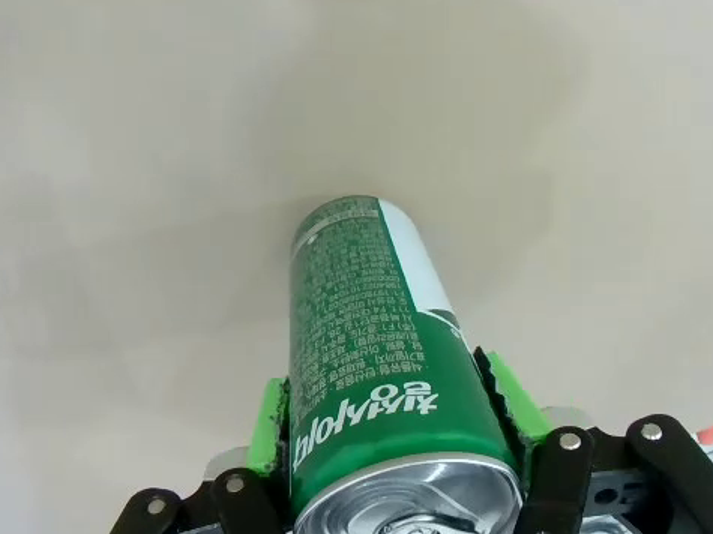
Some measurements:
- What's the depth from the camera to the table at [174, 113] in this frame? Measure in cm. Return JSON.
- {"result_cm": 18.8}
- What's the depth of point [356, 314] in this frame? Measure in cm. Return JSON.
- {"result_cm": 13.5}
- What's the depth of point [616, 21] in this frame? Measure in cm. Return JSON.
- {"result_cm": 18.0}
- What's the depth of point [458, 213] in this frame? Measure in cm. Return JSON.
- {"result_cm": 21.8}
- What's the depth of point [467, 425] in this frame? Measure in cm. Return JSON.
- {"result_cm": 10.1}
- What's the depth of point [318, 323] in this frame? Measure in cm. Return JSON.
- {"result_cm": 14.1}
